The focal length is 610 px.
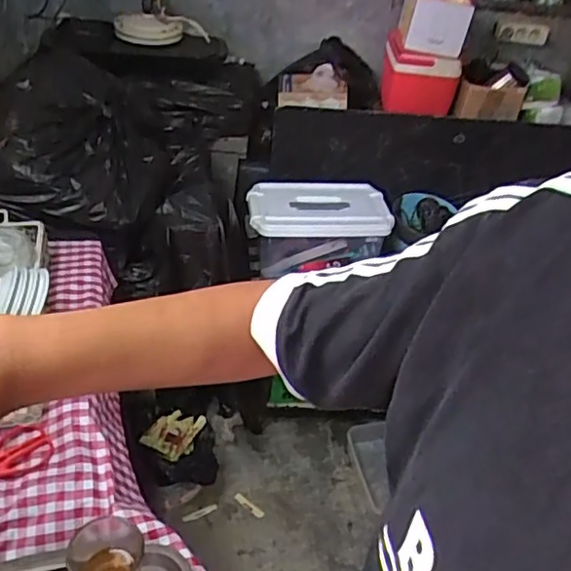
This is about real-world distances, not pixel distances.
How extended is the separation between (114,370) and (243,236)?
4.666ft

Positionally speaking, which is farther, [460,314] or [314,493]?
[314,493]

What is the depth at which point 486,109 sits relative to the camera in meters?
1.769

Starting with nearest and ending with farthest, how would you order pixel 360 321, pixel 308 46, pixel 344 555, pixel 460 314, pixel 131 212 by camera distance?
pixel 460 314 < pixel 360 321 < pixel 131 212 < pixel 344 555 < pixel 308 46

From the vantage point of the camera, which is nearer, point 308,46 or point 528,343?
point 528,343

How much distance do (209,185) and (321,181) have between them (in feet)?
1.475

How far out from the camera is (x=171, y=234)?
1243 mm

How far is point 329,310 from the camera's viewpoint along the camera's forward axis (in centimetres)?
40.8

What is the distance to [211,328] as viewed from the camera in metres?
0.420

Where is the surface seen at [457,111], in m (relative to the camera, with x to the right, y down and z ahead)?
(0.503, -0.509, 1.776)

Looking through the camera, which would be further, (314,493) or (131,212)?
(314,493)

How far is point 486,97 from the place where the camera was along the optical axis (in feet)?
5.795

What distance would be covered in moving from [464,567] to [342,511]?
1.405 meters

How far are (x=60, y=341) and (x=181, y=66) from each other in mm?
1551

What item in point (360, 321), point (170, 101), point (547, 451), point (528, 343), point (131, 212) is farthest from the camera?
point (170, 101)

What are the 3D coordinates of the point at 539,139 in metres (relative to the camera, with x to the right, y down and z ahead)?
(0.733, -0.421, 1.752)

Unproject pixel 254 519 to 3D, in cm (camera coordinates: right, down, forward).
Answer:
(-7.8, 59.7, 154.6)

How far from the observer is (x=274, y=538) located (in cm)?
151.4

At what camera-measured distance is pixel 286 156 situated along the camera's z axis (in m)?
1.711

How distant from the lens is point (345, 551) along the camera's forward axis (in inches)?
58.67

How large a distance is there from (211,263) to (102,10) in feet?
3.907

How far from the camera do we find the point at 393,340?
0.366 metres

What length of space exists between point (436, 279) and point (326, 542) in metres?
1.353
